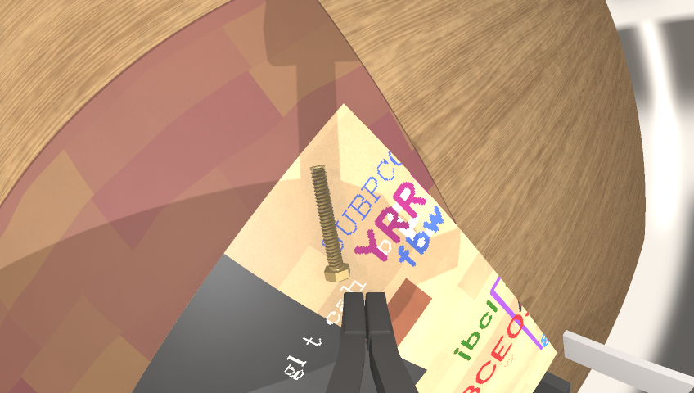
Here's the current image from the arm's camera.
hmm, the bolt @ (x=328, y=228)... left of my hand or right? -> left
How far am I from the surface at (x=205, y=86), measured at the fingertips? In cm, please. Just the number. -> 10
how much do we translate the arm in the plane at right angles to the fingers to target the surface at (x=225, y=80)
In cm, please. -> left 5, up 9
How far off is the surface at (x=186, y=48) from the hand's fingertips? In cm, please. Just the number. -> 12
